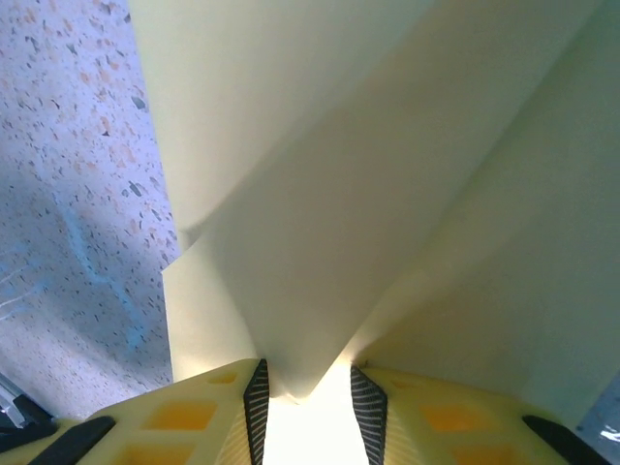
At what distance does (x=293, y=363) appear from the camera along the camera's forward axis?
0.330 ft

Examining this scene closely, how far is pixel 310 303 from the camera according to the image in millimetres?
86

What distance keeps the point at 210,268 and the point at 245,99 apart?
0.049 metres

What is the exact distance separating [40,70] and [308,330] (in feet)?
0.335

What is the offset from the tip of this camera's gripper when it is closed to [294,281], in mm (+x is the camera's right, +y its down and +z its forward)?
(-5, -24, -7)

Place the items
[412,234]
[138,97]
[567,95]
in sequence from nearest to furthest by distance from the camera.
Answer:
1. [567,95]
2. [412,234]
3. [138,97]

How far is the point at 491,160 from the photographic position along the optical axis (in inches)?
2.05

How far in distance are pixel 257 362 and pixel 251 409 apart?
0.040 ft

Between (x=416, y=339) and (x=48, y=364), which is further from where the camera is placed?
(x=48, y=364)

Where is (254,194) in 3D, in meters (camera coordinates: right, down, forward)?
(-0.012, -0.009, 0.080)

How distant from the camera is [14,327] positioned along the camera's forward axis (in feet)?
0.927

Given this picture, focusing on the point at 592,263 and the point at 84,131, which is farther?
the point at 84,131

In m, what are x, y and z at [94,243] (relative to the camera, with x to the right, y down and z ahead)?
(-0.079, 0.003, 0.136)

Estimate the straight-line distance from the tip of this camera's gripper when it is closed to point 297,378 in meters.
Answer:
0.012

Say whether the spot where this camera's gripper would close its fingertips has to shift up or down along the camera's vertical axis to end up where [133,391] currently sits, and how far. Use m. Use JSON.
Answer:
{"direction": "down", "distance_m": 0.046}

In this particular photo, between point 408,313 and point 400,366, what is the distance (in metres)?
0.015

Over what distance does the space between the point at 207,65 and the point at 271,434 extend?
0.115 m

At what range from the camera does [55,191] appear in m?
0.134

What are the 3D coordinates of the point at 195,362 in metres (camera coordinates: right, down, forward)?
(-0.042, 0.045, 0.135)

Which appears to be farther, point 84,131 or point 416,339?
point 84,131

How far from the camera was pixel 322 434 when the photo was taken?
0.109 meters

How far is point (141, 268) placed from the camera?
4.92 inches

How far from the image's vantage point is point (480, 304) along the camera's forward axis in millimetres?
64

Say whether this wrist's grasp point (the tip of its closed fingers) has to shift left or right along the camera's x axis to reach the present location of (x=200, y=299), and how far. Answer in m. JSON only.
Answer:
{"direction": "left", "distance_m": 0.035}

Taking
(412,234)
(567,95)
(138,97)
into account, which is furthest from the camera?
(138,97)

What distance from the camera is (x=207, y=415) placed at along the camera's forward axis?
0.224 feet
